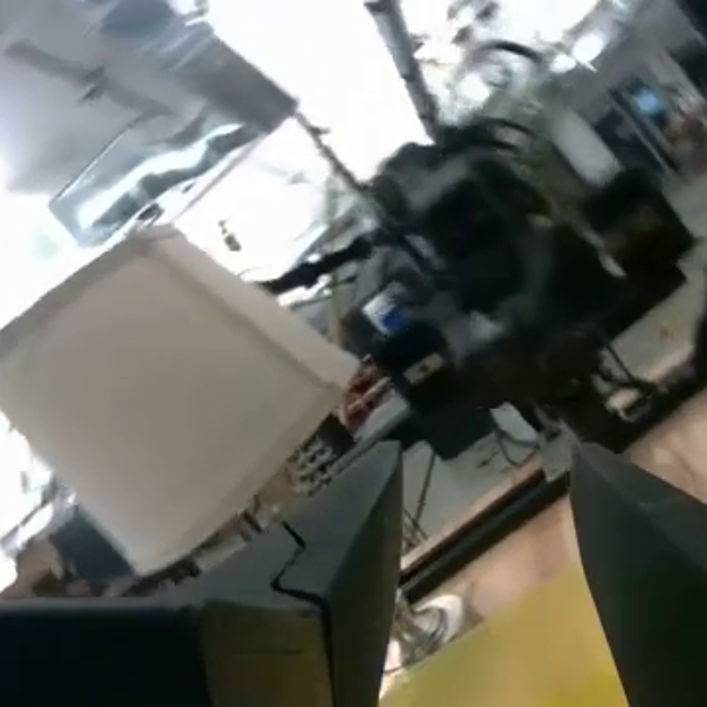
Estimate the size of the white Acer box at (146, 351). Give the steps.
Actual size ≈ 22.0 cm
Edges: (77, 271), (261, 484)
Apparent size = √((261 − 77)² + (484 − 271)²) = 281 px
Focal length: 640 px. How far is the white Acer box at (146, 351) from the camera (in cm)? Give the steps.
Depth = focal length × actual size ÷ apparent size = 640 × 22.0 ÷ 281 = 50.1 cm
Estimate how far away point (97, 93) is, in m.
3.117
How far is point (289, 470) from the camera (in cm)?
62.1
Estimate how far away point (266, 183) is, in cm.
389.0
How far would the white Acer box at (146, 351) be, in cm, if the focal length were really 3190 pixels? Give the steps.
Depth = focal length × actual size ÷ apparent size = 3190 × 22.0 ÷ 281 = 249.8 cm
